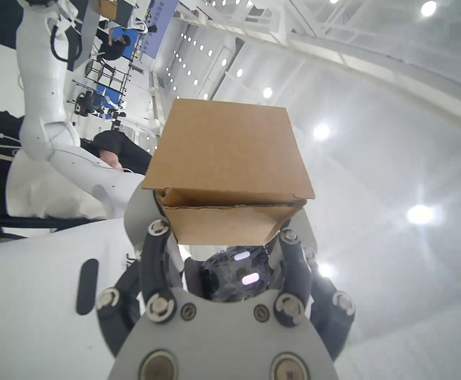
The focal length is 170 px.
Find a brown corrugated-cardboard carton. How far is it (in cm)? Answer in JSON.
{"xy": [226, 173], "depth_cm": 8.3}
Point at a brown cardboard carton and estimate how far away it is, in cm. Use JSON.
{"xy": [108, 12], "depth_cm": 86.0}
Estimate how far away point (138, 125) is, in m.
7.238
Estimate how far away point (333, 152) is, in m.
4.272
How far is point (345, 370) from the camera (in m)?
3.570
